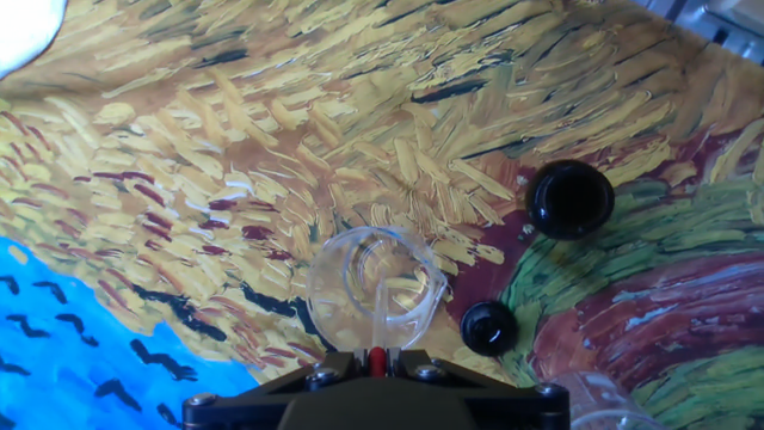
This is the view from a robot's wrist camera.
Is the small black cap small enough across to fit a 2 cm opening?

Nope.

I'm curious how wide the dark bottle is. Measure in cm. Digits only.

5.5

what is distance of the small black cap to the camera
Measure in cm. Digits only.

42.1

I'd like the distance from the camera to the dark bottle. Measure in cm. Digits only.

33.7

